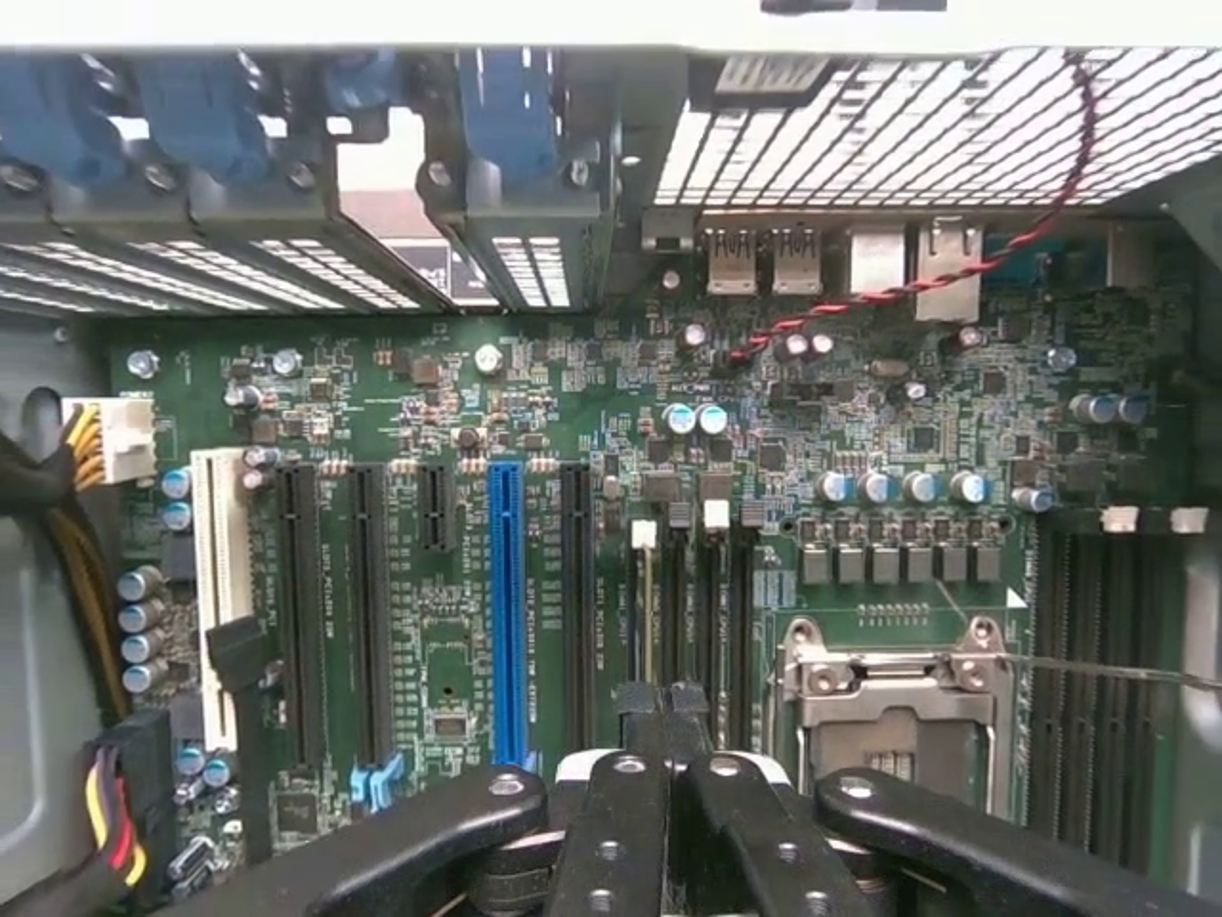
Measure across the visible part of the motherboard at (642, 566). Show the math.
Physical size ~ 27.1 cm
Edge pixels: (125, 596), (1037, 544)
Size in pixels = sqrt((1037 - 125)**2 + (596 - 544)**2) = 913 px
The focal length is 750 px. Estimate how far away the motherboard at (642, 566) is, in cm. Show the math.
Distance = focal length * physical size / size in pixels = 750 * 27.1 / 913 = 22.3 cm
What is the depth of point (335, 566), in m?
0.224
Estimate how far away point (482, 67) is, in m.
0.091
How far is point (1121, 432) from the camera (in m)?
0.227
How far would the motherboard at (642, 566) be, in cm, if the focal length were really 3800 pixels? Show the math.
Distance = focal length * physical size / size in pixels = 3800 * 27.1 / 913 = 112.8 cm
